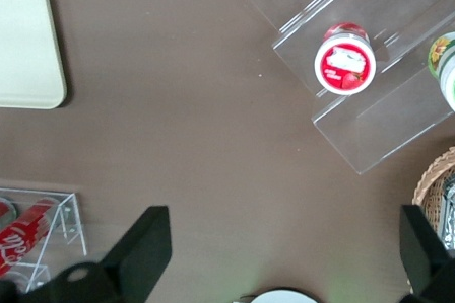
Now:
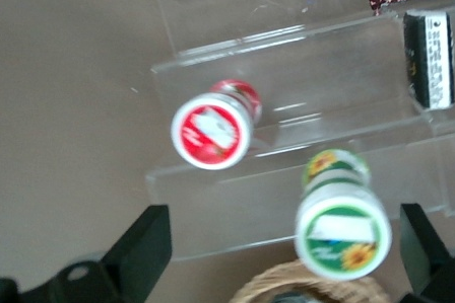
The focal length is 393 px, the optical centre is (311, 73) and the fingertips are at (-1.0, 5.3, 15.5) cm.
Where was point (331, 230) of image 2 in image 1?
out of view
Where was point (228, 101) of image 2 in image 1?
[346, 36]
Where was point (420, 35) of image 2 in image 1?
out of view
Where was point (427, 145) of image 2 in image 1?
out of view
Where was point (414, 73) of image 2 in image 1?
out of view
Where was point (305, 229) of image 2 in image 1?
[452, 93]
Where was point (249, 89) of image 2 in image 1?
[352, 25]
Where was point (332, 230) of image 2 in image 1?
out of view
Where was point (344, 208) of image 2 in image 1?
out of view
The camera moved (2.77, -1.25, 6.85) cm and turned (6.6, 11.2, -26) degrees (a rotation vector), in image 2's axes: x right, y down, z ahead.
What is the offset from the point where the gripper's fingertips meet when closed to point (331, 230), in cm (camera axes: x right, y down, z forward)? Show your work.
In image 1: out of view, so can't triangulate
Depth by eye ≈ 22.4 cm
Right of the camera = (x - centre x) × depth / focal length = (331 - 311) × 22.4 / 393 = 1.1 cm
Down from the camera = (y - centre y) × depth / focal length = (230 - 73) × 22.4 / 393 = 8.9 cm
From the fingertips = (right, down, depth) - fingertips = (1.1, 8.9, 22.4) - (-1.0, 5.3, 15.5) = (2.1, 3.6, 6.9) cm
If I closed now, would that point be between the fingertips? no
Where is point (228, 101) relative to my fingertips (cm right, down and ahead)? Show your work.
In image 1: (346, 36)
Lens distortion: small
Without the rotation = (346, 36) rotated by (-6.6, -11.2, 26) degrees = (274, 82)
Shift in x = 274 - 228 = 46 px
Pixels from centre = 274 - 311 = -37 px
Depth = (focal length × move right - pixels from centre × move ahead) / shift = (393 × 2.77 - (-37) × 6.85) / 46 = (1088.61 - (-253.45)) / 46 = 1342.06 / 46 = 29.2 cm
Right of the camera = (x - centre x) × depth / focal length = (228 - 311) × 29.2 / 393 = -6.2 cm
Down from the camera = (y - centre y) × depth / focal length = (101 - 73) × 29.2 / 393 = 2.1 cm
From the fingertips = (right, down, depth) - fingertips = (-6.2, 2.1, 29.2) - (-1.0, 5.3, 15.5) = (-5.2, -3.2, 13.7) cm
If I closed now, would that point be between the fingertips? no
